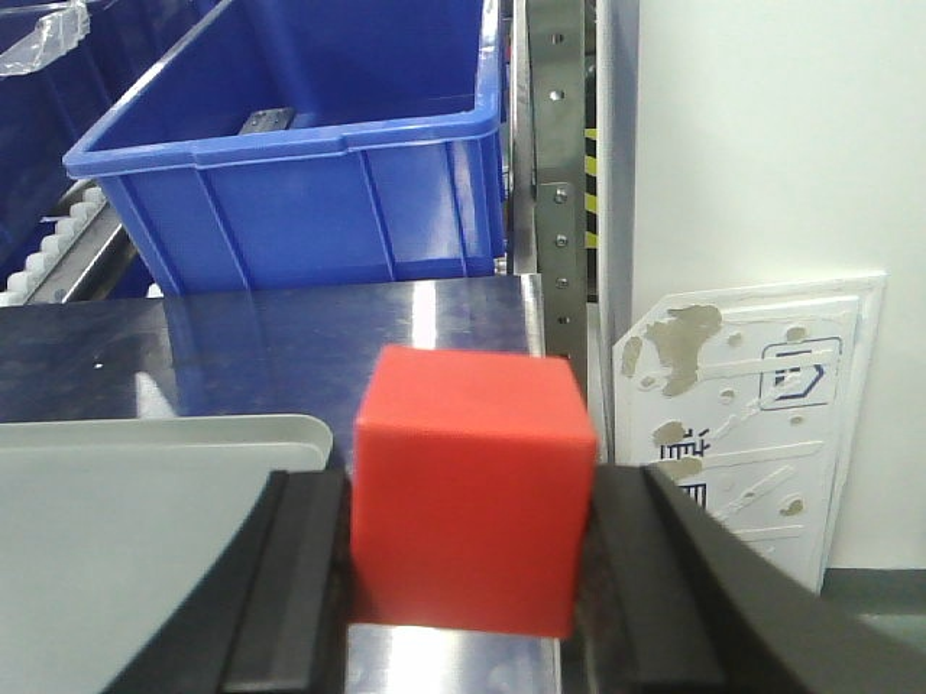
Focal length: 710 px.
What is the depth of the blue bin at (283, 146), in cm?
56.9
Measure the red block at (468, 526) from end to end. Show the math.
Physical span ≈ 4.3 cm
Endpoints: (461, 628), (482, 352)
Apparent span = √((482 − 461)² + (628 − 352)²) = 277 px
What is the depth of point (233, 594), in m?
0.082
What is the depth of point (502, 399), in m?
0.106
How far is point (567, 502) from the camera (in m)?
0.099
